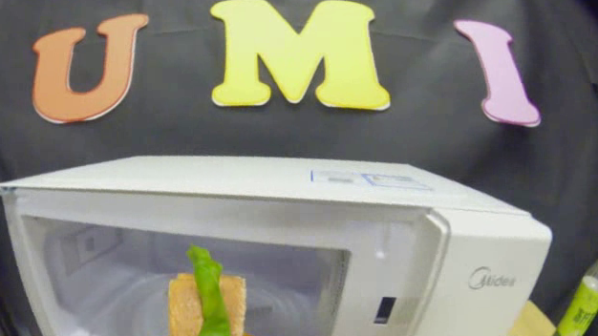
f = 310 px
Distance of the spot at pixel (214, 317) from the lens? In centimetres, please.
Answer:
About 10.4 centimetres.
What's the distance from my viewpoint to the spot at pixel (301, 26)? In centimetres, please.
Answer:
It's about 57.1 centimetres away.
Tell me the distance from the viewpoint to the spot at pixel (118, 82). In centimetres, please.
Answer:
It's about 53.2 centimetres away.
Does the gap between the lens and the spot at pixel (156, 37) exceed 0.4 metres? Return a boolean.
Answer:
True
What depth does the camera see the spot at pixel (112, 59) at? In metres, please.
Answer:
It's 0.524 metres away.
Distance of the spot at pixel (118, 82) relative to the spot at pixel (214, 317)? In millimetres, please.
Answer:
About 604 millimetres.
